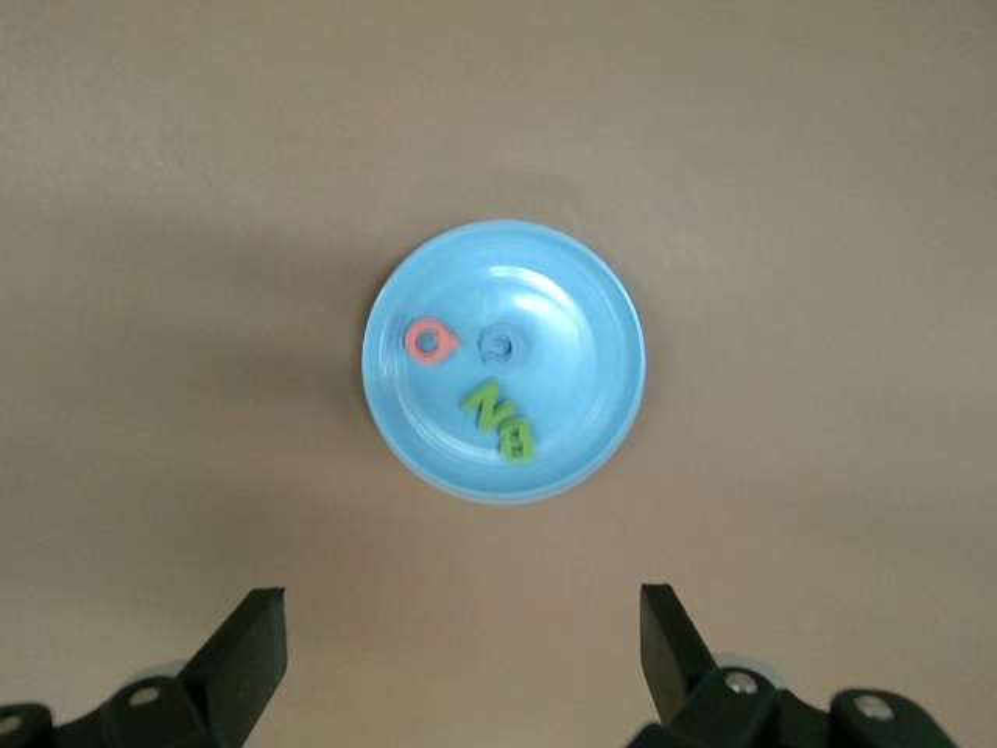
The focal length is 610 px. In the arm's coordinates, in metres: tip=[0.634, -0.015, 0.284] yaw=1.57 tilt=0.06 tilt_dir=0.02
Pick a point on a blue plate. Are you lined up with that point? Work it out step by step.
Blue plate: pixel (507, 362)
Where the gripper would land: (482, 391)
Error right in the picture ≈ 0.018 m
Error up in the picture ≈ 0.020 m
Picture right, in the arm's axes = (cos(yaw), sin(yaw)) = (cos(1.57), sin(1.57)) = (0.001, 1.000)
Picture up, in the arm's axes = (-sin(yaw), cos(yaw)) = (-1.000, 0.001)
Move = error right × picture right + error up × picture up = 0.018 × (0.001, 1.000) + 0.020 × (-1.000, 0.001) = (-0.020, 0.018) m
Target = tip + move = (0.634, -0.015) + (-0.020, 0.018) = (0.614, 0.003) m
Length of the move = √((-0.020)² + 0.018²) = 0.027 m
Lined up (within 0.02 m)? 0.027 ≥ 0.02, so no
